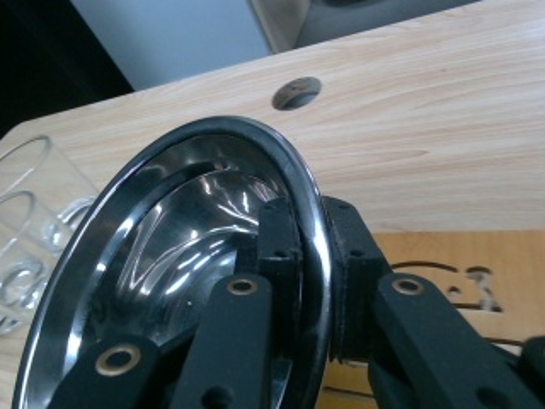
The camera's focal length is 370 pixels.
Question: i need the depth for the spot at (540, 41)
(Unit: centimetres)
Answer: About 26.3 cm

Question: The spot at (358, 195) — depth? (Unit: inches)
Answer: About 9.5 in

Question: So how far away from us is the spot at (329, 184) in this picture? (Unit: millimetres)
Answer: About 257 mm

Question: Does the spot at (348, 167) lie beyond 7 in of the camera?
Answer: Yes

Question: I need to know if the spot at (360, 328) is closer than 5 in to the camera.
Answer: Yes

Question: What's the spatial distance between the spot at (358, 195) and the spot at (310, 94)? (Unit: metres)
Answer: About 0.135 m

